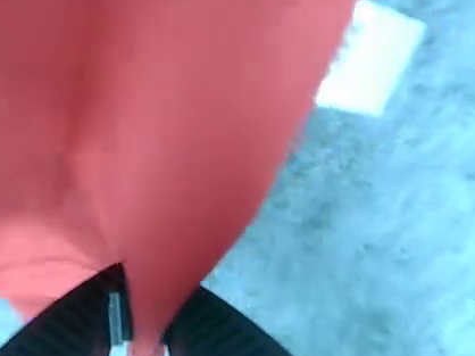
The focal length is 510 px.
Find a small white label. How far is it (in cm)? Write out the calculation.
Location: (381, 41)
Edges: (349, 111), (393, 11)
Size in the image = √((393 - 349)² + (111 - 11)²) = 109 px
Real size ≈ 2.6 cm
Depth = focal length · real size / size in the image = 510 · 2.6 / 109 = 12.2 cm
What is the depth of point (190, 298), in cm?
12.2
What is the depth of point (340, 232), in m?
0.159
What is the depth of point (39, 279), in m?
0.142
